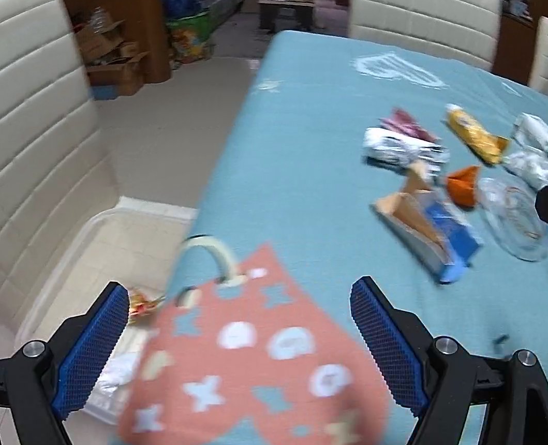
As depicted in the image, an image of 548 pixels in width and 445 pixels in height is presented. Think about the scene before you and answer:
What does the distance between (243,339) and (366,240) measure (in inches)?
4.10

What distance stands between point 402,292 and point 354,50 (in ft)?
1.485

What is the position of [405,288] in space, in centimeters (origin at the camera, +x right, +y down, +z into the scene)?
(8.3, 4.2, 18.4)

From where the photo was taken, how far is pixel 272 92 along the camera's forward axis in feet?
1.135

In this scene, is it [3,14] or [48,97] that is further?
[48,97]

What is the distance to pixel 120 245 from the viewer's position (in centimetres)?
43.7

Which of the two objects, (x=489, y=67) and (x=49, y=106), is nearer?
(x=49, y=106)

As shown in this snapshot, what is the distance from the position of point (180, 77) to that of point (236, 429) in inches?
92.53

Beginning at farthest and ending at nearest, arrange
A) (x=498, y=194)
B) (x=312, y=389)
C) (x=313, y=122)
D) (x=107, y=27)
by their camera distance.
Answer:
(x=107, y=27) → (x=313, y=122) → (x=498, y=194) → (x=312, y=389)

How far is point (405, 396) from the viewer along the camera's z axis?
2.76 inches

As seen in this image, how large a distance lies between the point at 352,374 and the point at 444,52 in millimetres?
758

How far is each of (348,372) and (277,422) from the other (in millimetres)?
44

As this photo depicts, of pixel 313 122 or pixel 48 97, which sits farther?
pixel 48 97

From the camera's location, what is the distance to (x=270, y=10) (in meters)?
2.638

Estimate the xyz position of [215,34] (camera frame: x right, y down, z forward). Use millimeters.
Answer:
(-569, -1936, 2831)

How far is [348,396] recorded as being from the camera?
0.459ft

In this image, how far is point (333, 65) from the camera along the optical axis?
0.419 meters

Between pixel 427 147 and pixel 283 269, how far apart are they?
6.34 inches

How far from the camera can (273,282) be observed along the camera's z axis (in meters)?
0.184

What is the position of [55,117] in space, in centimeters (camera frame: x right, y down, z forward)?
(-33.7, -15.8, 38.7)

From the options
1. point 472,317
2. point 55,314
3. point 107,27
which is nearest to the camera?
point 472,317

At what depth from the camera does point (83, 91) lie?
428 mm

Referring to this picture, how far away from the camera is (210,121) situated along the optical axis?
1.667m
